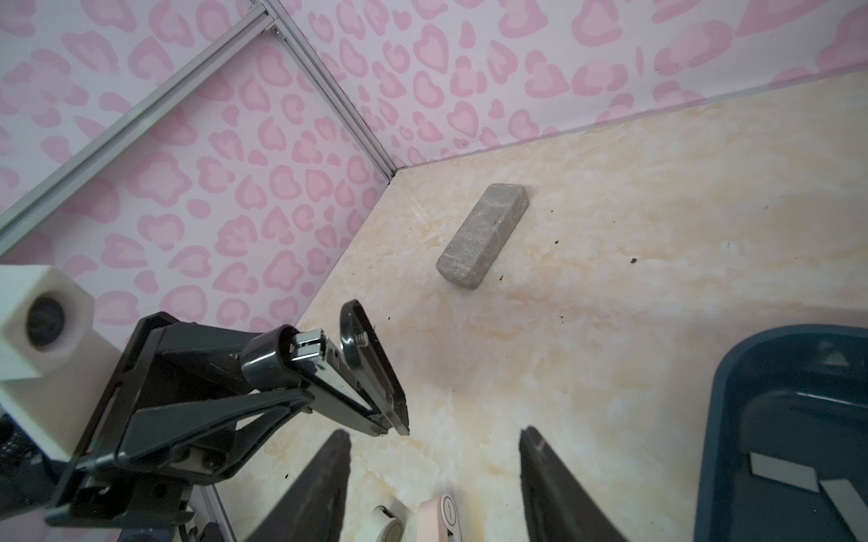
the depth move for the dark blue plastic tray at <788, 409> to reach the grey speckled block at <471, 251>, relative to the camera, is farther
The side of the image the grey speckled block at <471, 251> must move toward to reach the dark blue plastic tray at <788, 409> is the right.
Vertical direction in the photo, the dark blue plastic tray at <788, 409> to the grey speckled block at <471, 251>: up.
